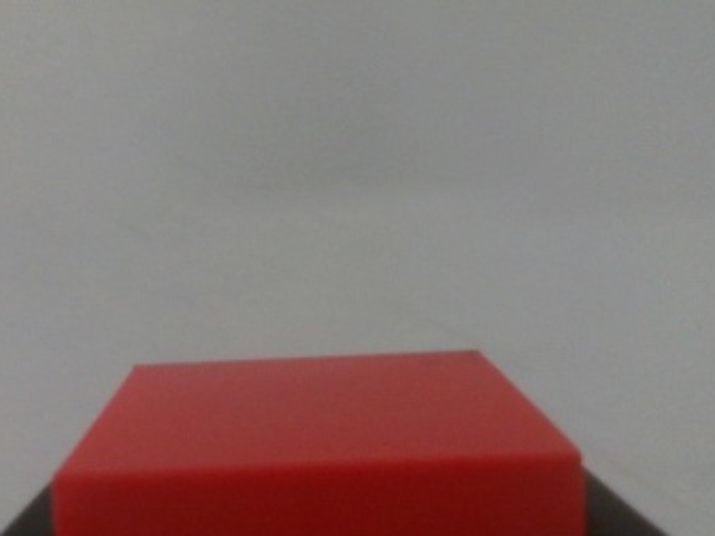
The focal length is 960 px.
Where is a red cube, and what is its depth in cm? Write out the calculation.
Pixel: (320, 517)
Edge pixels: (54, 517), (581, 514)
Size in pixels = √((581 - 54)² + (517 - 514)²) = 527 px
Physical size ≈ 5.4 cm
Depth = focal length × physical size / size in pixels = 960 × 5.4 / 527 = 9.8 cm
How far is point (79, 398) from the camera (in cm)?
22.2
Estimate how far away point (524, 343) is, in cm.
23.2
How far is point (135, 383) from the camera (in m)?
0.164
